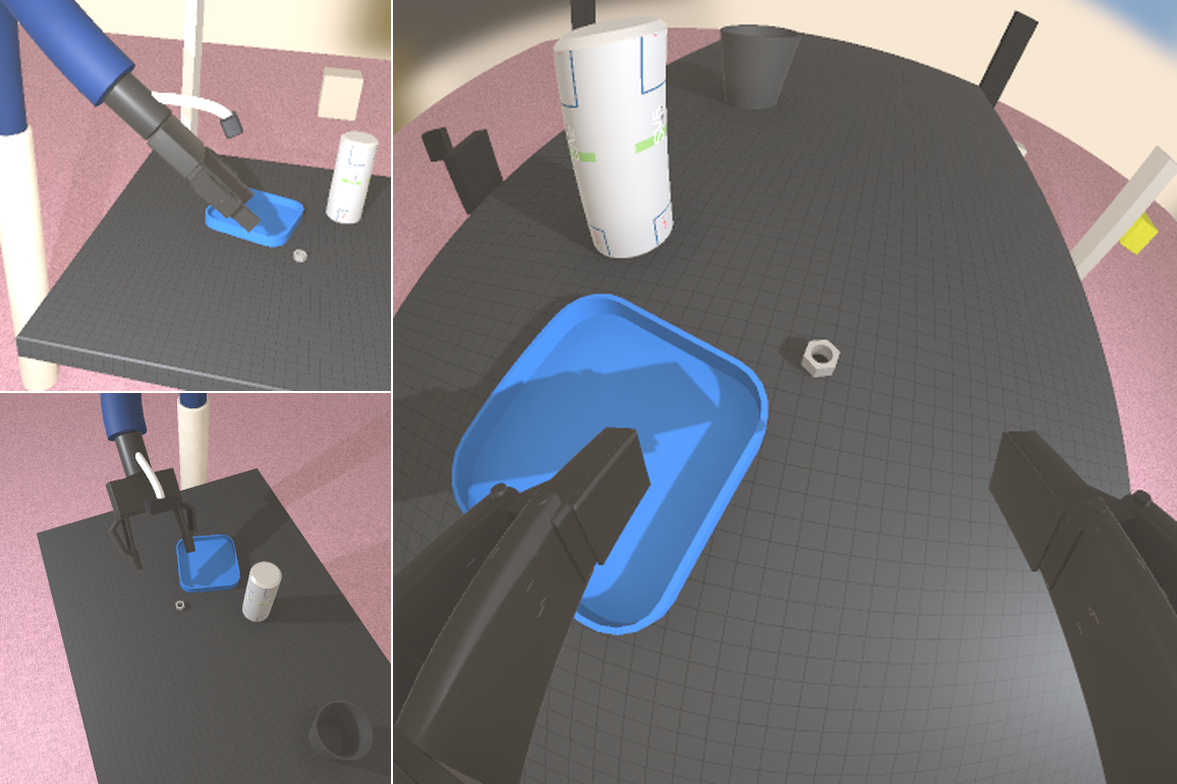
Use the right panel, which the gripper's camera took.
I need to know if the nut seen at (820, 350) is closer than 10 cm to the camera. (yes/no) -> No.
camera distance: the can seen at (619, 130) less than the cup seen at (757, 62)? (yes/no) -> Yes.
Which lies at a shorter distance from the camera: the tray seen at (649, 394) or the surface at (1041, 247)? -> Looks like the tray seen at (649, 394).
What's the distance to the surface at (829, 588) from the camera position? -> 14.2 cm or so.
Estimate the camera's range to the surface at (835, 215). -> The surface at (835, 215) sits about 24.9 cm away.
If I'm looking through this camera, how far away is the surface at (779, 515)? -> I'd say 15.5 cm.
